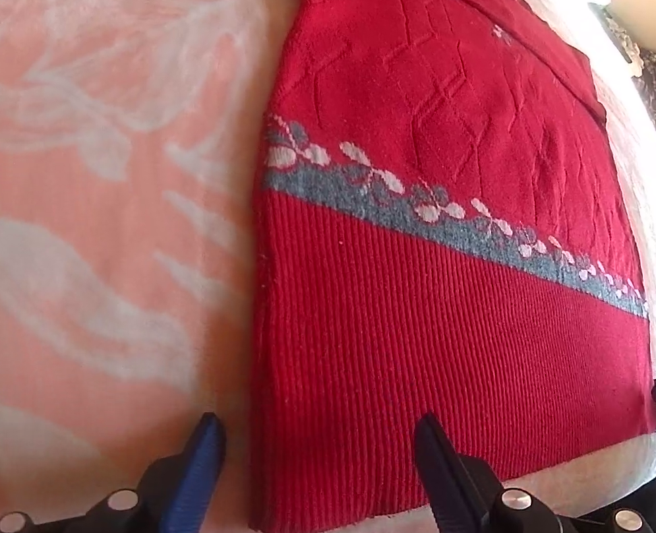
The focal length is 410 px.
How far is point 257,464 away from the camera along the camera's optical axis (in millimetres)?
104

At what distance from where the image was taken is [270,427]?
0.11 meters

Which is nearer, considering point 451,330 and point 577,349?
point 451,330

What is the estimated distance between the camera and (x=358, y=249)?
5.84 inches

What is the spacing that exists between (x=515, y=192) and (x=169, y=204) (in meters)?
0.19

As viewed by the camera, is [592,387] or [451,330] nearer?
[451,330]

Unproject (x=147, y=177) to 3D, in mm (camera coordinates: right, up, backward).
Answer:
(-57, 29, -118)

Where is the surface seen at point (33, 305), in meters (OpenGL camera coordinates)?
(-0.080, -0.008, -0.089)

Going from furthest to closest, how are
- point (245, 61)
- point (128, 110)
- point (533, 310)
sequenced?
point (533, 310) > point (245, 61) > point (128, 110)

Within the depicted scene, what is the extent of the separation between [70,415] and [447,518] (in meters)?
0.10

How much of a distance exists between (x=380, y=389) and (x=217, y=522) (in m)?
0.07

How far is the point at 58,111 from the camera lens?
0.11 m

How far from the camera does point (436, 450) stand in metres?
0.09

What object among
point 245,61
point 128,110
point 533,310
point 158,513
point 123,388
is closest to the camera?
point 158,513

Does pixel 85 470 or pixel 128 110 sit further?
pixel 128 110

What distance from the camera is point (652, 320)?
1.088 feet

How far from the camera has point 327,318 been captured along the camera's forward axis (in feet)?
0.43

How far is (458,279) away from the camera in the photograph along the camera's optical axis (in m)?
0.17

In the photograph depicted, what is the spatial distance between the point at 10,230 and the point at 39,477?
0.07m

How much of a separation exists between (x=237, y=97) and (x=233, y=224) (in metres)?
0.06

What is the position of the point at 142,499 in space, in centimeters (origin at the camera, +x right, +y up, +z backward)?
(-3.8, -4.6, -6.6)

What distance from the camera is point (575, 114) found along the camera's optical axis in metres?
0.36

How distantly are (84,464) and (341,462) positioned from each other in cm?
7.7
